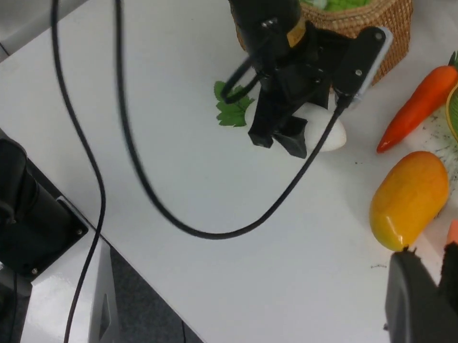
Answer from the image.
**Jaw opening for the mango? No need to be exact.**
0.06 m

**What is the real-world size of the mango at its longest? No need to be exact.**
0.11 m

